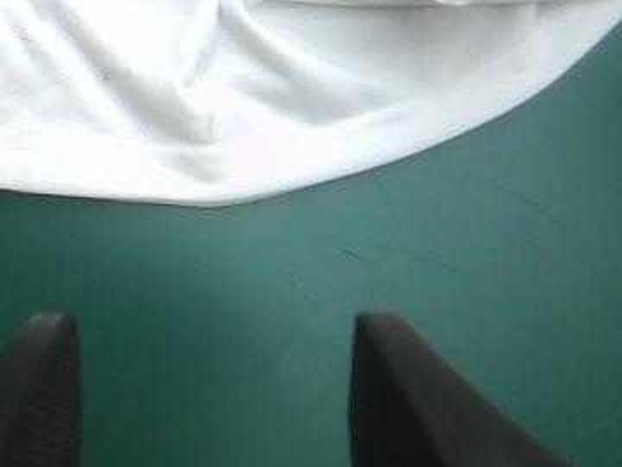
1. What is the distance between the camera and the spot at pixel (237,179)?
Approximately 13 inches.
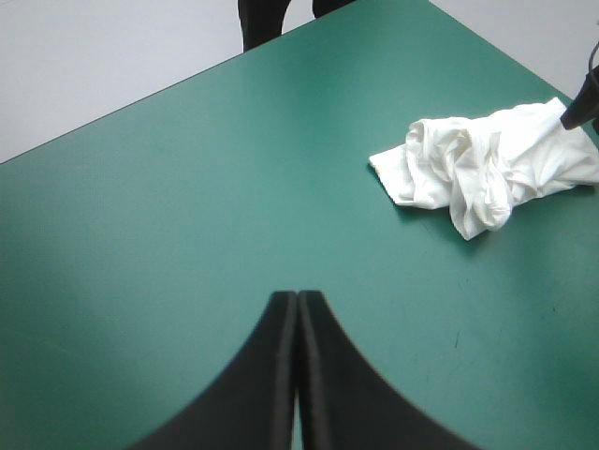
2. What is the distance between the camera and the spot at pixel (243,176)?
Approximately 24 inches.
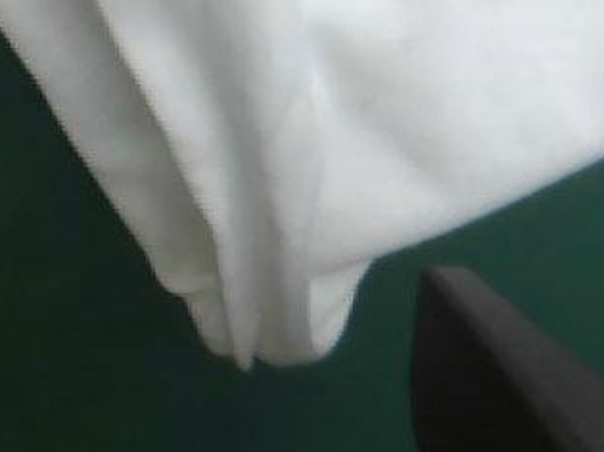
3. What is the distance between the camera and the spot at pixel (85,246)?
Approximately 6 inches.
